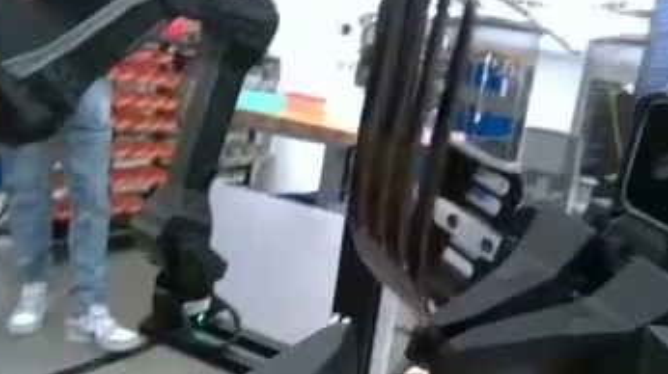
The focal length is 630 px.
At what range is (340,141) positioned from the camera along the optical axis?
7.267 feet

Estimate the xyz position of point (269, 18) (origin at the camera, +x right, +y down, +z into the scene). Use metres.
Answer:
(-0.064, -0.176, 0.694)

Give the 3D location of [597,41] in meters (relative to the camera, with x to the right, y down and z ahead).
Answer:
(1.963, -1.098, 4.501)

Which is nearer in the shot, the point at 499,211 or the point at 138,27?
the point at 499,211

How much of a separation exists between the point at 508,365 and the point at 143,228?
2.054ft

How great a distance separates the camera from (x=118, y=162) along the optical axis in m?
3.851

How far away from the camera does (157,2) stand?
2.160 ft

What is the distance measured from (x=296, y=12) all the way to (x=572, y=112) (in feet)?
7.054

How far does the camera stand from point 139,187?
13.121 feet

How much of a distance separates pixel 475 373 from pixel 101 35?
57.4 centimetres

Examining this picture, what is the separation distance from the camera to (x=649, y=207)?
7.72 inches

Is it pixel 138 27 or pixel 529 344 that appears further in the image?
pixel 138 27

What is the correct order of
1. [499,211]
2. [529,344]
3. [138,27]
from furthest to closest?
[138,27], [499,211], [529,344]

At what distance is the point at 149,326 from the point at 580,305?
0.663m

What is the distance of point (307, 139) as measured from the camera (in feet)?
7.422

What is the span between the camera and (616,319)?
0.512ft

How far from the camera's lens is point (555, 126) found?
184.90 inches

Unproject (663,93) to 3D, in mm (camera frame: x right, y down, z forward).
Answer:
(105, -31, 187)

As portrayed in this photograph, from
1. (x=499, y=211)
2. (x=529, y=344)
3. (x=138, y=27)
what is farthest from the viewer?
(x=138, y=27)

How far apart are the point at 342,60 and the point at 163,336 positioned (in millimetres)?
3657

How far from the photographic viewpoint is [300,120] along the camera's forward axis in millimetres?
2291

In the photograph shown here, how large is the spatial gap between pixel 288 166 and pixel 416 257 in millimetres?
3902
